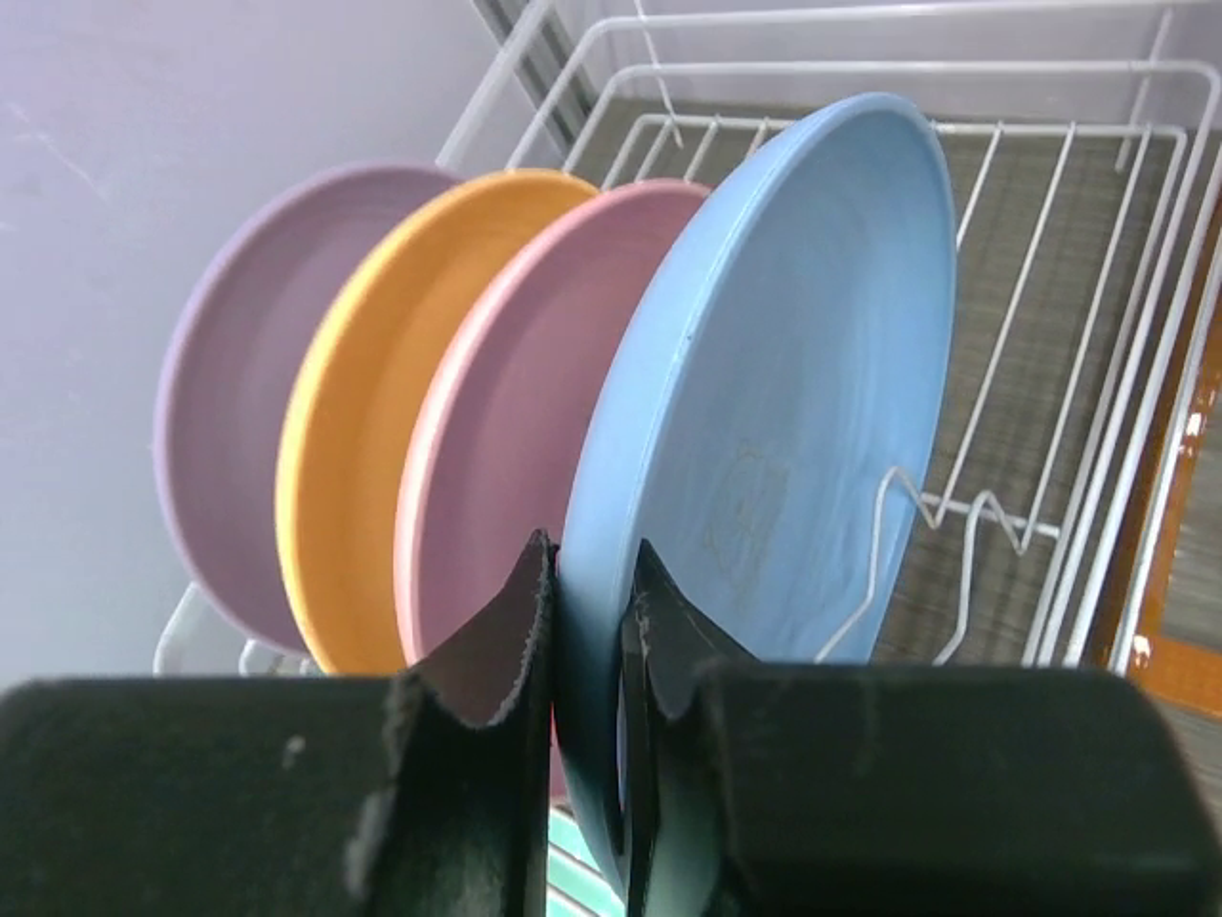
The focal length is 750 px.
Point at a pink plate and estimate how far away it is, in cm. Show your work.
Pixel: (499, 434)
Endpoints: (409, 660), (611, 191)
Apparent size = sqrt((611 - 409)^2 + (660 - 191)^2) = 511 px
Physical size ≈ 12.7 cm
Depth = focal length * physical size / apparent size = 750 * 12.7 / 511 = 18.6 cm
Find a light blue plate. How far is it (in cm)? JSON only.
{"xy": [778, 373], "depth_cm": 19.1}
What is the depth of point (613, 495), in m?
0.111
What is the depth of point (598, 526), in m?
0.112
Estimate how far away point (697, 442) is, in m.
0.164
